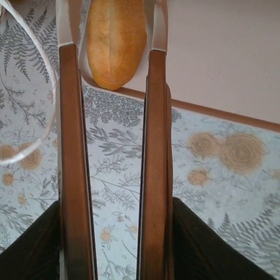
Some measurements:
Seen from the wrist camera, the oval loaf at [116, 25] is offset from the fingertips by 3 mm right.
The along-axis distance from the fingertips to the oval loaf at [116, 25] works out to 208 mm.
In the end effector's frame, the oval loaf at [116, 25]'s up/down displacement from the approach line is 46 mm up.
